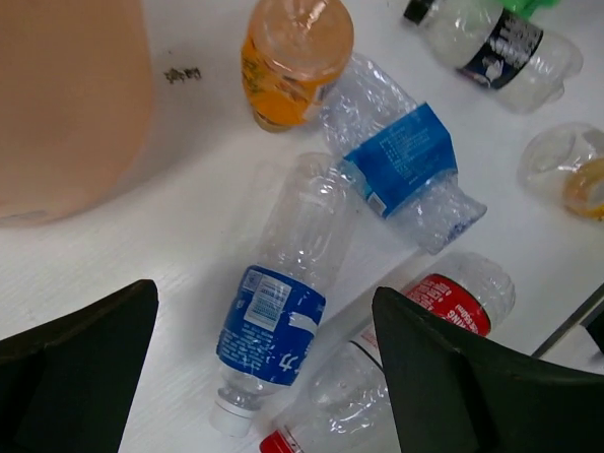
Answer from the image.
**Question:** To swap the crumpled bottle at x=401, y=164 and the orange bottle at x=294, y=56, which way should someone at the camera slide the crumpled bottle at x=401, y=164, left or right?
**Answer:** Left

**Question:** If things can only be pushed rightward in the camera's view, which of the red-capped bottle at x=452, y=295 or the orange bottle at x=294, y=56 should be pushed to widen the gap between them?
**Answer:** The red-capped bottle

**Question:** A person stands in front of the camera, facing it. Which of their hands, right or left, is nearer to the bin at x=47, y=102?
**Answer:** Right

